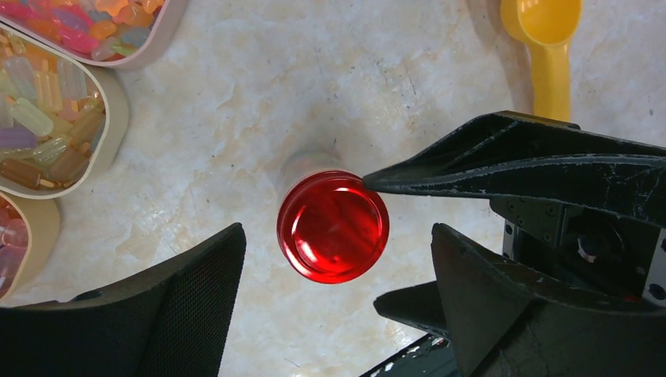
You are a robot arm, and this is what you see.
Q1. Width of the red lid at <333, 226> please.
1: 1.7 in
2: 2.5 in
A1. 2: 2.5 in

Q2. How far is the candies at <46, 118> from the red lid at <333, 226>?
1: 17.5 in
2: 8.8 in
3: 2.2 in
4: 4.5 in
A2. 2: 8.8 in

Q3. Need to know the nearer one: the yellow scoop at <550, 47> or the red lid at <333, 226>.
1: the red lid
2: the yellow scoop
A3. 1: the red lid

